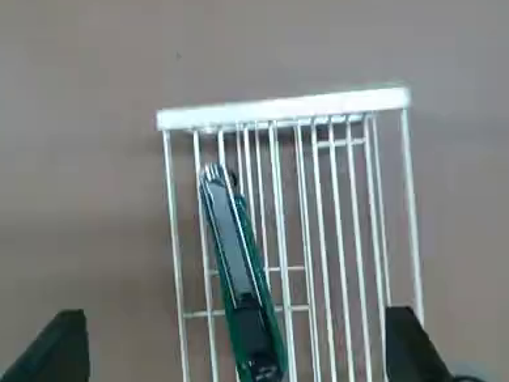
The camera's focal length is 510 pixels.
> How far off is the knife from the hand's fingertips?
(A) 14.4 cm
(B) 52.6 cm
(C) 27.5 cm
C
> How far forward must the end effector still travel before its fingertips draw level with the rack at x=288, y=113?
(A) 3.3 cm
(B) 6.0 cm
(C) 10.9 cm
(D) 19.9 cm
D
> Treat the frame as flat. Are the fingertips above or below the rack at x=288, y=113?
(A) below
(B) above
A
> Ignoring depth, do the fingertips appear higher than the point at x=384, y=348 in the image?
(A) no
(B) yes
B
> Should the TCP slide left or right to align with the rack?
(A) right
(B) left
A
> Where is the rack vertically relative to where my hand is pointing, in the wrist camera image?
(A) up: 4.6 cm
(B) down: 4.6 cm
A
